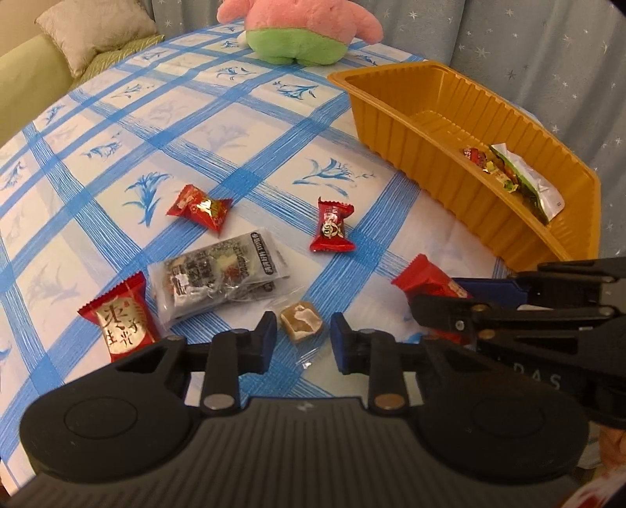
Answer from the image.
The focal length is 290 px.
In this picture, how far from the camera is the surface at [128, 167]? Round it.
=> 10 inches
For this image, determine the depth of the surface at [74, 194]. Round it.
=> 9 inches
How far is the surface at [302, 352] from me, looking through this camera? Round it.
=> 7 inches
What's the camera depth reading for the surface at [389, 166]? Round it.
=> 11 inches
